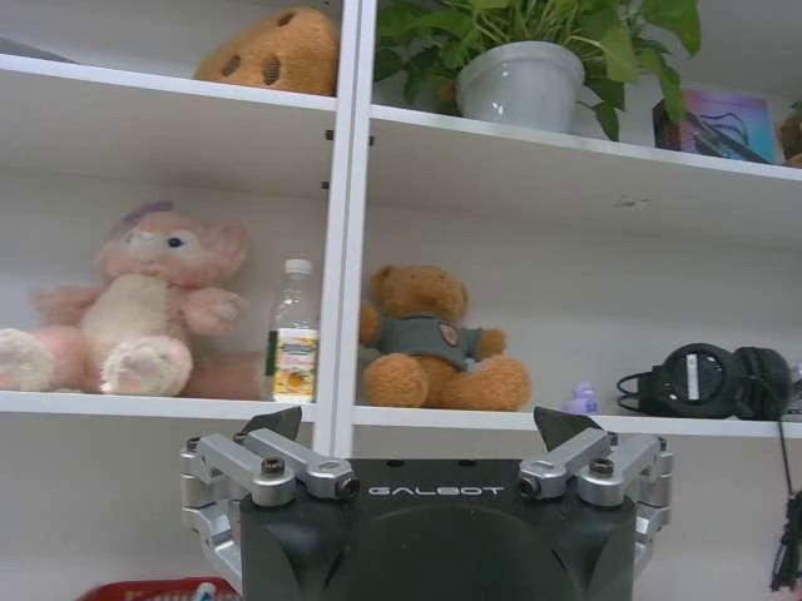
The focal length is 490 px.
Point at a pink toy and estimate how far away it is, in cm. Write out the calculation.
Pixel: (152, 313)
Edges: (33, 295), (244, 302)
Size in the image = √((244 − 33)² + (302 − 295)²) = 211 px
Real size ≈ 25.4 cm
Depth = focal length × real size / size in the image = 490 × 25.4 / 211 = 59.0 cm
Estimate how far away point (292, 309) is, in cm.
59.9
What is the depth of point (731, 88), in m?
0.978
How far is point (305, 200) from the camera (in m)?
0.778
